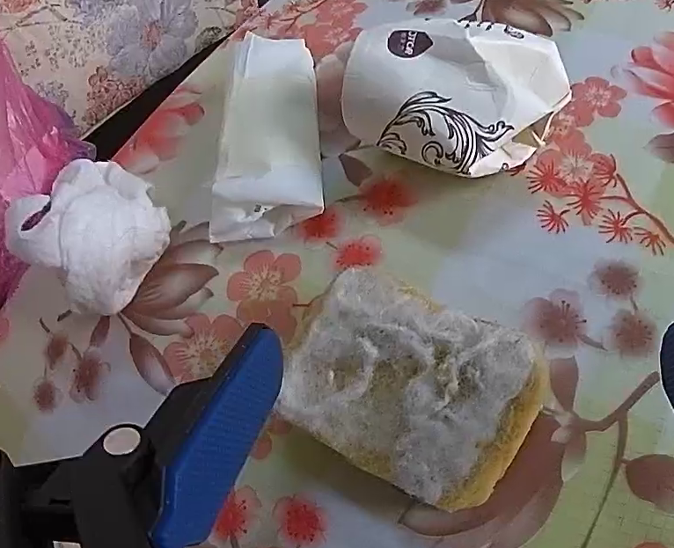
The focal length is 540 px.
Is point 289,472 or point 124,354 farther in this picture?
point 124,354

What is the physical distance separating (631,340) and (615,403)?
21 mm

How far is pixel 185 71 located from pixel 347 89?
0.540 metres

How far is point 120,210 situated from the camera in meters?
0.183

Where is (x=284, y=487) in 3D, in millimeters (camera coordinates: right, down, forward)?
(-19, 65, 157)

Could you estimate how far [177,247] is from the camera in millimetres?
217

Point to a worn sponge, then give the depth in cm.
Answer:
(413, 405), 12.8 cm

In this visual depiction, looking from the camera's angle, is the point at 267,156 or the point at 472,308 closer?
the point at 472,308

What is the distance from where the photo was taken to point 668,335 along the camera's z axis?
0.099 m

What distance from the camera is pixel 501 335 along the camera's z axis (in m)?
0.130

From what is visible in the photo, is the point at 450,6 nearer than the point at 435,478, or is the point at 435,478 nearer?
the point at 435,478

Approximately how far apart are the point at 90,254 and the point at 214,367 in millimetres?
56

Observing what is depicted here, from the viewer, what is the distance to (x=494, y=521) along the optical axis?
13.4 cm

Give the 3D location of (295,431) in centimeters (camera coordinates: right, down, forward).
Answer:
(-1.5, 4.9, 16.5)

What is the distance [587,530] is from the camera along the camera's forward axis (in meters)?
0.125

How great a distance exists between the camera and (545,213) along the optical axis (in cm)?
17.7

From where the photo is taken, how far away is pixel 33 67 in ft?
1.505

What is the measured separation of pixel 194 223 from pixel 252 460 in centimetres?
10.2
